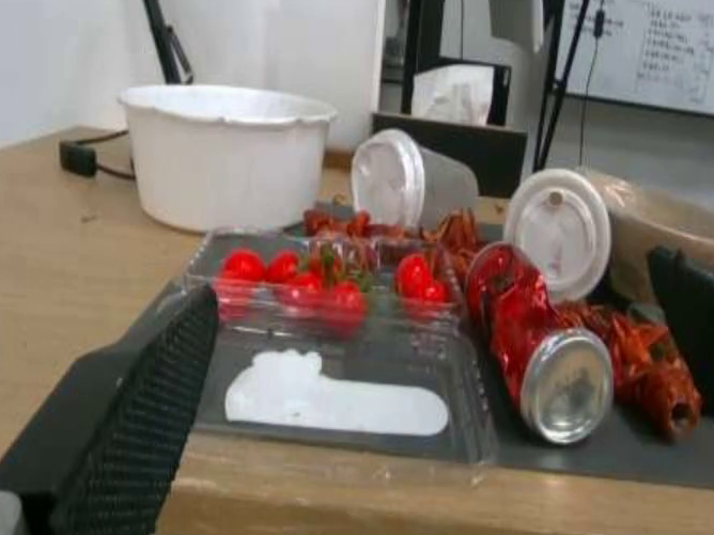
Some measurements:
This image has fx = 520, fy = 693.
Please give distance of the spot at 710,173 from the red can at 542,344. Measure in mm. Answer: 3240
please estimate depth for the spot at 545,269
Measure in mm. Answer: 415
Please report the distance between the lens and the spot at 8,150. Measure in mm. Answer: 690
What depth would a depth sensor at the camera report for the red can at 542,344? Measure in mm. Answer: 267
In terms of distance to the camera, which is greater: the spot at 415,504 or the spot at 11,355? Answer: spot at 11,355
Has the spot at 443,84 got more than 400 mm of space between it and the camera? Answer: Yes
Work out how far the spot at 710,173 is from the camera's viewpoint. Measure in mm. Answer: 2833
